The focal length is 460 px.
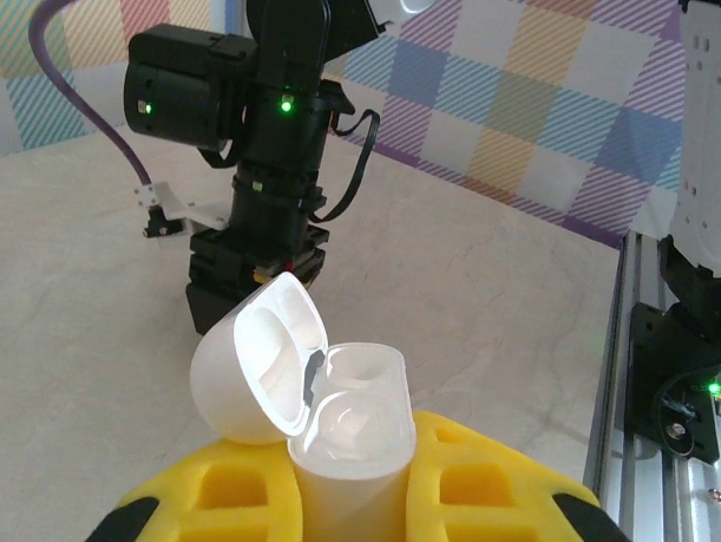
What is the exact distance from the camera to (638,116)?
644mm

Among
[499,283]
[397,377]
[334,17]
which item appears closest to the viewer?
[397,377]

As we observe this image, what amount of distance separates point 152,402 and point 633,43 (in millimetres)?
701

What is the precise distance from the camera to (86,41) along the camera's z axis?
0.610 metres

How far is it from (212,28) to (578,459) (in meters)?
0.836

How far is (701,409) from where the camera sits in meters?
0.418

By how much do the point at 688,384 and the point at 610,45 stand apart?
0.451 m

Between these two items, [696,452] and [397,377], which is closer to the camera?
[397,377]

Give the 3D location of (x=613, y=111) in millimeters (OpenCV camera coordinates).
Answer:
(356, -224, 655)

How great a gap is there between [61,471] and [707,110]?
0.469 metres

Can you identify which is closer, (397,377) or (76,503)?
(397,377)

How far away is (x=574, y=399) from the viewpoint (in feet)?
1.347

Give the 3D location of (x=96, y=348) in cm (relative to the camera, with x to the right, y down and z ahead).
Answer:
(-20.7, 6.1, 35.6)

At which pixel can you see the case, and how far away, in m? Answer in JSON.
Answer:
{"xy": [346, 424], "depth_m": 0.080}

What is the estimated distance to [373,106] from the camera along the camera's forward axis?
2.695 ft

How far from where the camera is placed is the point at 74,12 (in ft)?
1.908

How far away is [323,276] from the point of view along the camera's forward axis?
481 millimetres

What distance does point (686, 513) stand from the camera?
0.342m
